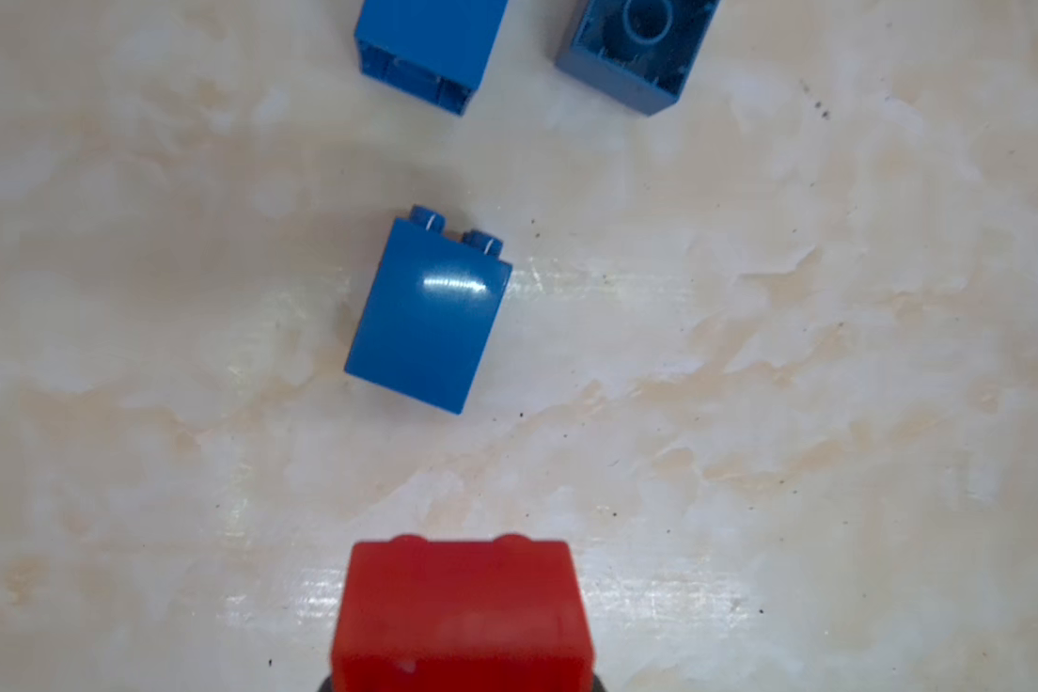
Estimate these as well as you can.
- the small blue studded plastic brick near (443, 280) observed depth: 154mm
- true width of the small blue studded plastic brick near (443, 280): 31mm
